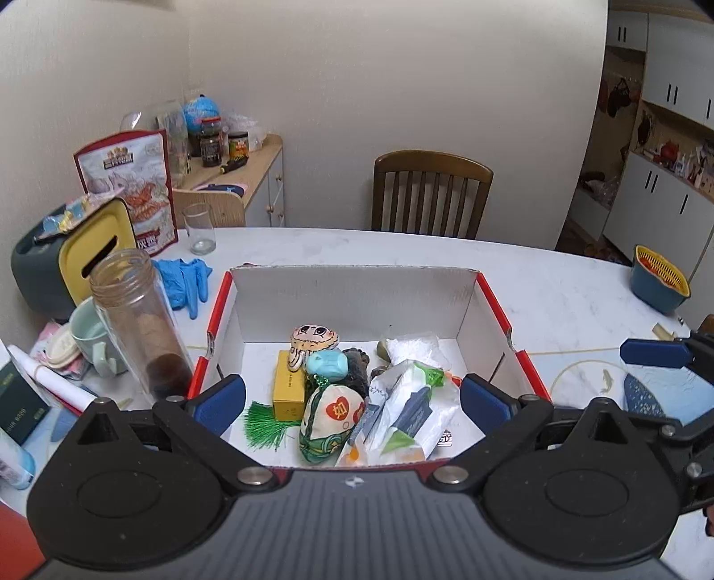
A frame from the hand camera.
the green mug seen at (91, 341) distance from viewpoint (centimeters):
27.9
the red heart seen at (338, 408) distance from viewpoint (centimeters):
27.0
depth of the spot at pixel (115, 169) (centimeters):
42.2
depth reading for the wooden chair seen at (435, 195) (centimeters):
121.7
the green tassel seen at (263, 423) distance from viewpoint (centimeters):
31.0
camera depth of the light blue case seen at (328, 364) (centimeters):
30.2
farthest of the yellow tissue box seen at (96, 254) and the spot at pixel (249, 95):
spot at pixel (249, 95)
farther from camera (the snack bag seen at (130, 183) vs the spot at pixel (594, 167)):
spot at pixel (594, 167)
